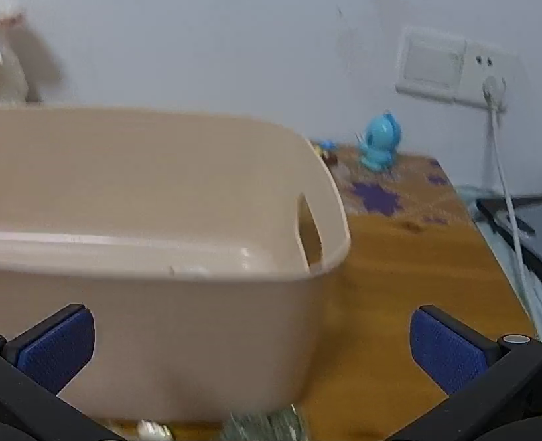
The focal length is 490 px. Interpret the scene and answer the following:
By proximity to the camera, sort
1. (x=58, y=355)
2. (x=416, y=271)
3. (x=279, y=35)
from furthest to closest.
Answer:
(x=279, y=35) > (x=416, y=271) > (x=58, y=355)

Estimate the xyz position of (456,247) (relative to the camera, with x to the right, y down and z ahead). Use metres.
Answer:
(0.188, 0.029, 0.480)

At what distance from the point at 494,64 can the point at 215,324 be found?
1.959 ft

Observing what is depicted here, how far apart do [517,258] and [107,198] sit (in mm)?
453

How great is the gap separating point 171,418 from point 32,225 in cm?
23.2

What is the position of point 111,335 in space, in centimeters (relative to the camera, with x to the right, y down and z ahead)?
(-7.1, 5.2, 20.9)

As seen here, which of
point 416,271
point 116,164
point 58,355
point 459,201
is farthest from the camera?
point 459,201

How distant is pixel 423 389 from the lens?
0.312 metres

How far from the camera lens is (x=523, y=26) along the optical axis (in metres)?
0.598

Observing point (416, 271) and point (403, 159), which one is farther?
point (403, 159)

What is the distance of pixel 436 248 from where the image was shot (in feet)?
1.560

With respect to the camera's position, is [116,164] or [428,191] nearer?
[116,164]

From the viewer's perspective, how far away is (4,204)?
0.383m

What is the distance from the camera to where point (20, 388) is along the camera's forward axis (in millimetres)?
71

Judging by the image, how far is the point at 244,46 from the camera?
633 mm

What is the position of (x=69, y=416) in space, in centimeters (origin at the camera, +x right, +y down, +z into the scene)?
(-3.0, 3.0, 6.6)

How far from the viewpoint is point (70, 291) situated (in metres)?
0.192

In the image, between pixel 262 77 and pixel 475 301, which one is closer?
pixel 475 301

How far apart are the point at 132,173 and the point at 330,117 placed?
1.205 ft

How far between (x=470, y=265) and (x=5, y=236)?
430mm

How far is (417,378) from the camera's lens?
321mm

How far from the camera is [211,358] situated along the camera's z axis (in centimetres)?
22.5

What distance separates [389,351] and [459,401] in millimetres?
285
